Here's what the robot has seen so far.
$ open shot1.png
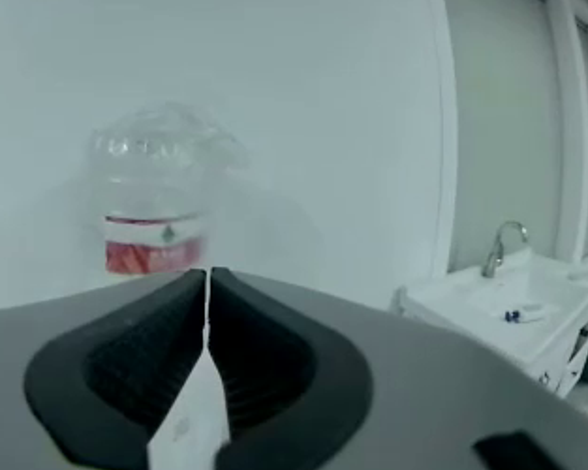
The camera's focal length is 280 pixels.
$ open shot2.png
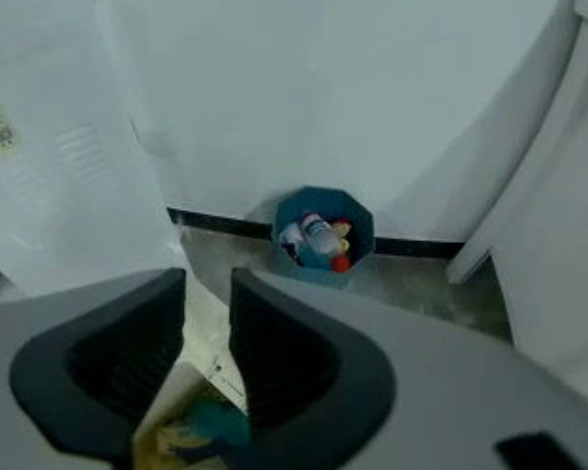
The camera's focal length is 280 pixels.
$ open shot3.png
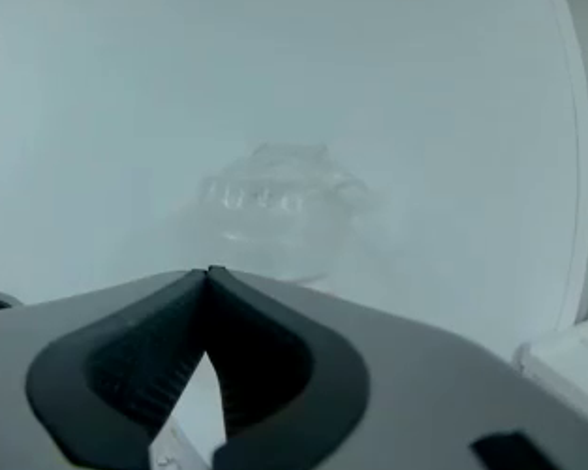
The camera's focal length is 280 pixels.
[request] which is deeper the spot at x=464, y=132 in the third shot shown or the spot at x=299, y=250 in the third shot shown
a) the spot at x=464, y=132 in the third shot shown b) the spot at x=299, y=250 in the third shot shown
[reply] a
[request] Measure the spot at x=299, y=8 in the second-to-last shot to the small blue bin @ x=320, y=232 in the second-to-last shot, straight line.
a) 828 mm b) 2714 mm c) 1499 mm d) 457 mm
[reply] d
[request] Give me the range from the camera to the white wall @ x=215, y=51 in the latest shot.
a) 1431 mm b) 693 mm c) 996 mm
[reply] b
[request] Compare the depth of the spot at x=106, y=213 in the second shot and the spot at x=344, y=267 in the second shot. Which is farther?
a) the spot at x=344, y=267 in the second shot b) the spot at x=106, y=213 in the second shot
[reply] a
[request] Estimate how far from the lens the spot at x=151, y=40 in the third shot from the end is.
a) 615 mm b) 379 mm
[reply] a
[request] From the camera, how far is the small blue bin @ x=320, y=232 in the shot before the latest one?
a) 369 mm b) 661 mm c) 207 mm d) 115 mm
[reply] b
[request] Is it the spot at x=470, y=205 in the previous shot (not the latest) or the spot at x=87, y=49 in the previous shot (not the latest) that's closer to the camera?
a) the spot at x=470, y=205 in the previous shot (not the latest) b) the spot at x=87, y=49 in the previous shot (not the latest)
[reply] b
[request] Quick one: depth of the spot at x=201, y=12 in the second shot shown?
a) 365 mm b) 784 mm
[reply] a
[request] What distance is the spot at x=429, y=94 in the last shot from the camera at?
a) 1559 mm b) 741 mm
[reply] b
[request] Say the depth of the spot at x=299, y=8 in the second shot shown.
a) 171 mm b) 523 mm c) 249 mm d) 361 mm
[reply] d
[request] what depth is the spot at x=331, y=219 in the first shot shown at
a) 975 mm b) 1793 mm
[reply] a
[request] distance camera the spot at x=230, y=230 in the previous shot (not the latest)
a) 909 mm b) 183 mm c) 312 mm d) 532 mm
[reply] a
